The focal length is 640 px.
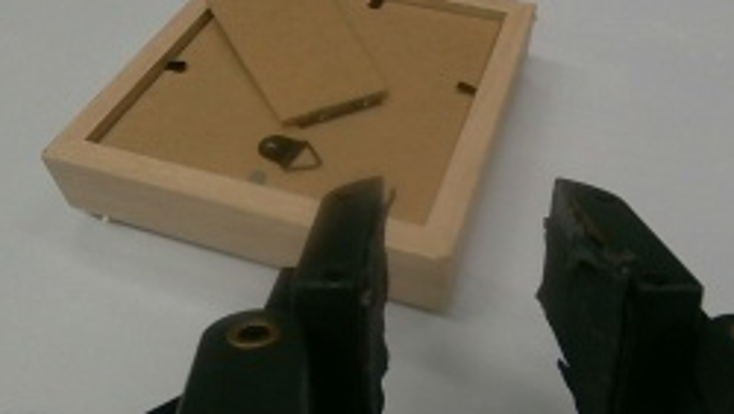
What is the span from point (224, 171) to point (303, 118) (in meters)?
0.029

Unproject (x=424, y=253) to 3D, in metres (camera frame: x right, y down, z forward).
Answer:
(0.015, 0.012, 0.159)

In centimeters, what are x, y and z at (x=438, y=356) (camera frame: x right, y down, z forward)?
(2.0, 4.0, 17.2)

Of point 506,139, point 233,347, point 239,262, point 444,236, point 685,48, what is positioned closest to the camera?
point 233,347

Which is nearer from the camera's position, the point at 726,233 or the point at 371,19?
the point at 726,233

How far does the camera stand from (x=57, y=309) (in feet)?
0.610

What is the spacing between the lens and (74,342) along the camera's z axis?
0.179m

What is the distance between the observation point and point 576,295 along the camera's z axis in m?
0.087

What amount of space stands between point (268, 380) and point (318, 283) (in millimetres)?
14

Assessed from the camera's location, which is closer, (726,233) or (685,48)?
(726,233)

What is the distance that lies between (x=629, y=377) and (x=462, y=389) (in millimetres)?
96

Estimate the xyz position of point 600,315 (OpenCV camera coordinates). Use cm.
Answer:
(3.0, 1.4, 7.9)

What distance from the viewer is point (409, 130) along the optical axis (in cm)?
19.2

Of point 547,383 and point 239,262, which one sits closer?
point 547,383

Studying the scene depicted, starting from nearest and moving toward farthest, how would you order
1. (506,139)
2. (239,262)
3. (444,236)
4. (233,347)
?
(233,347) < (444,236) < (239,262) < (506,139)

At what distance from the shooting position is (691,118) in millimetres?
229

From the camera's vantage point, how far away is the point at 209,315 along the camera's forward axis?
0.183m

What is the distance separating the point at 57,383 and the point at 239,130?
8.4cm

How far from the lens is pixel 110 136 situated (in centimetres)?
19.4

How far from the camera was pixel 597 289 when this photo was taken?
80mm

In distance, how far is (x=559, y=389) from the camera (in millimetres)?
164

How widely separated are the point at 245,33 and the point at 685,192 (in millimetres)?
156
